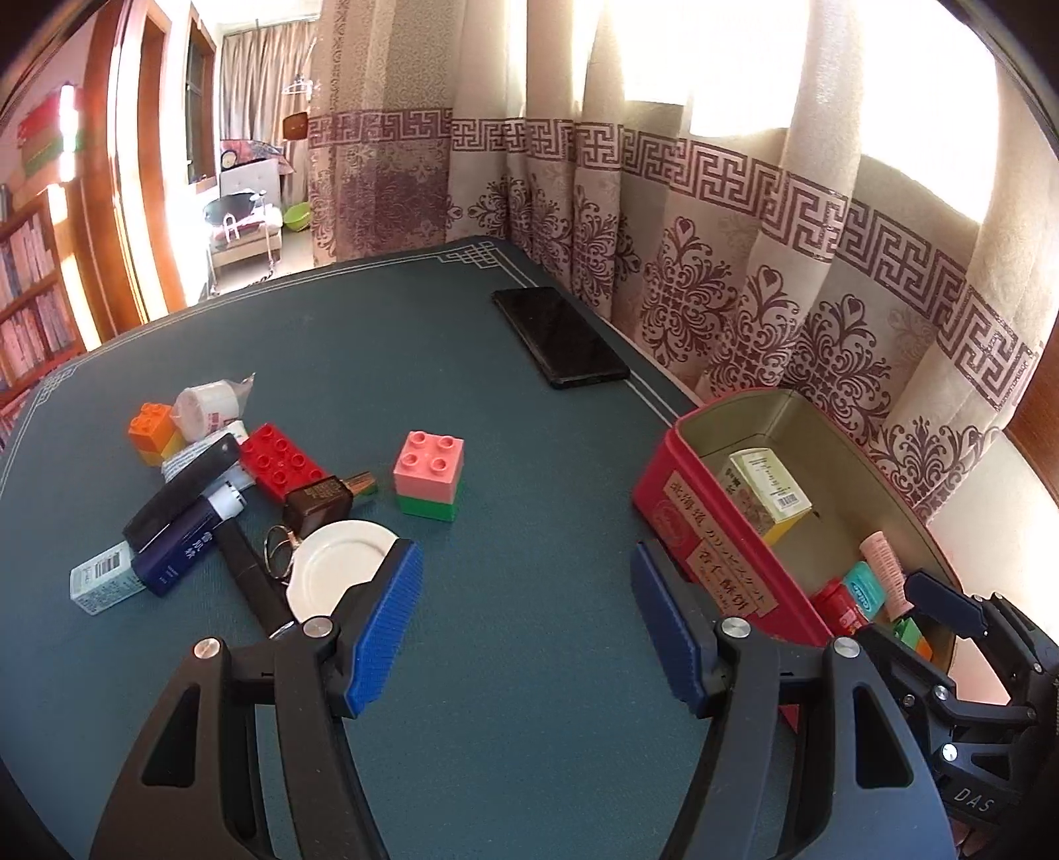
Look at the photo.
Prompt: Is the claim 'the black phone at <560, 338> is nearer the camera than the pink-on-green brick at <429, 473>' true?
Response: no

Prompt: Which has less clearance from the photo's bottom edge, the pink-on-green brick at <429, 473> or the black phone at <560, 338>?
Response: the pink-on-green brick

